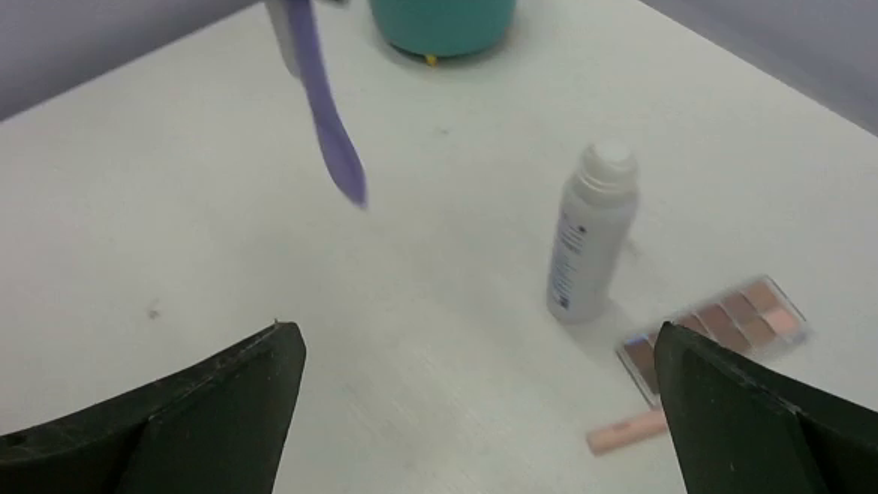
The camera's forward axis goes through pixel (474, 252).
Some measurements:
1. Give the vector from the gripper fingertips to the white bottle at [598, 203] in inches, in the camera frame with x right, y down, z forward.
(2.6, -1.8, 6.4)
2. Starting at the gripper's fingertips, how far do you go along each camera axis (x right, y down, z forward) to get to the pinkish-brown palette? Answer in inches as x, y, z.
(7.7, 1.0, 10.5)
